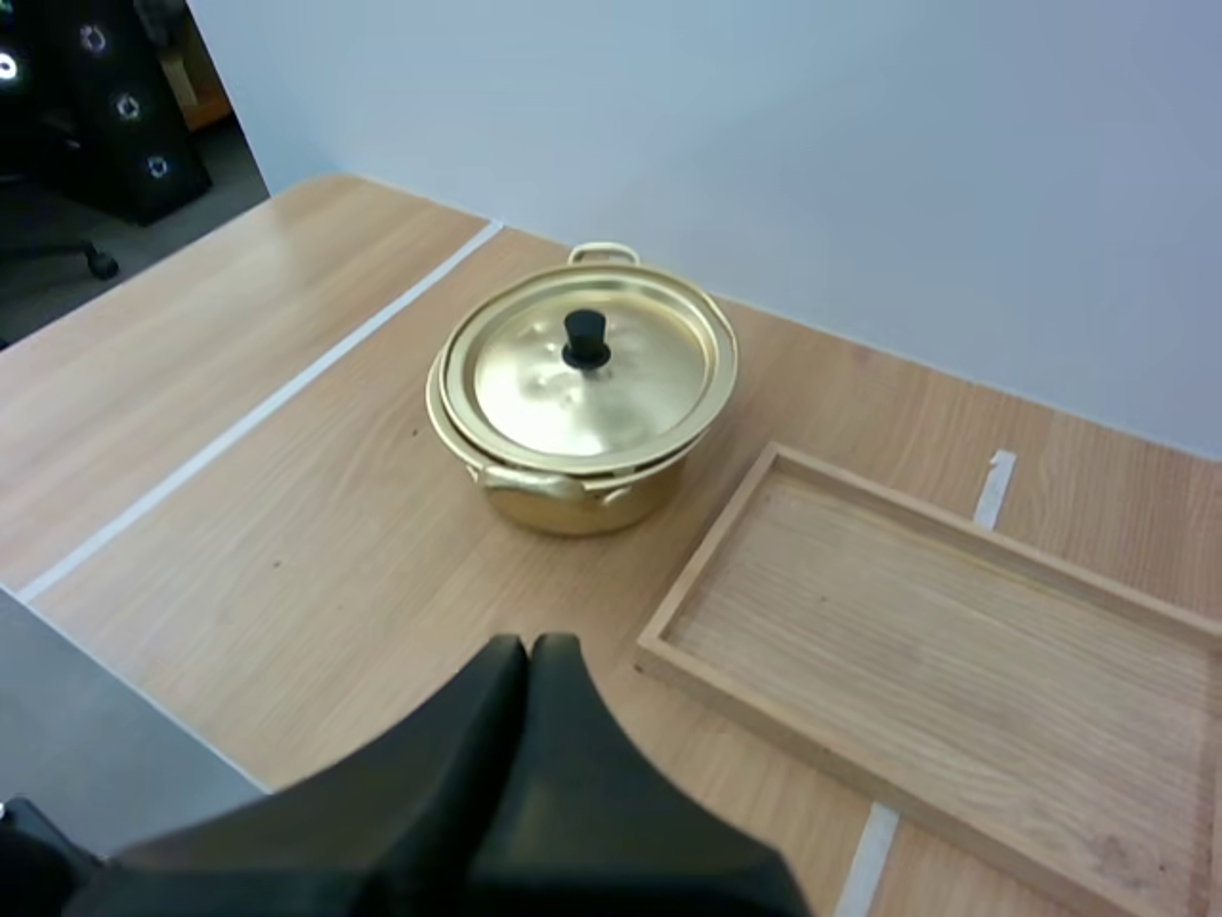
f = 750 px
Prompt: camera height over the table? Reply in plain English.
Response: The camera is at 35.1 cm.

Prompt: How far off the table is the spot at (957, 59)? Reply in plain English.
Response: Its height is 19.8 cm.

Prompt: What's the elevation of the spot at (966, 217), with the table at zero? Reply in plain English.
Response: Its height is 11.3 cm.

